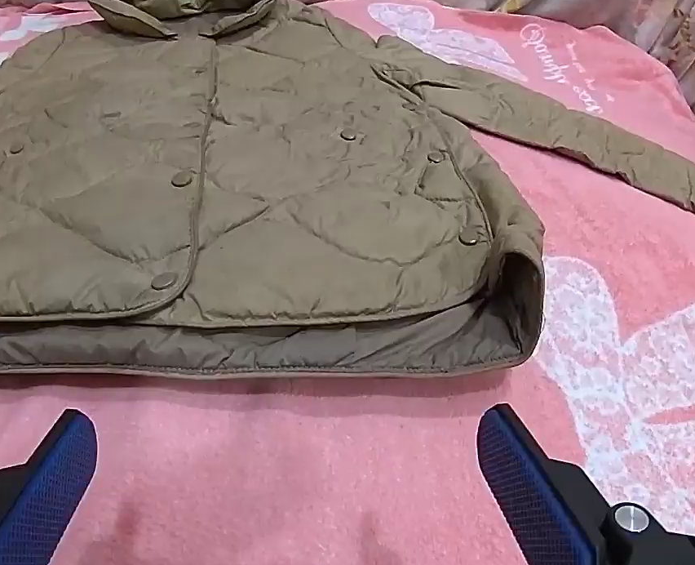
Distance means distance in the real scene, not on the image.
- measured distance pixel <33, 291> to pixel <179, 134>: 0.176 meters
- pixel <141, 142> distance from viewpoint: 0.330 meters
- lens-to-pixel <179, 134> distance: 0.346 meters
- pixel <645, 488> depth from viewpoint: 0.227 meters
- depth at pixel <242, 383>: 0.243 meters
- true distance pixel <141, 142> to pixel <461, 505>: 0.307 meters
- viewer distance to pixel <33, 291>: 0.216 meters
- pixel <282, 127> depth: 0.393 meters
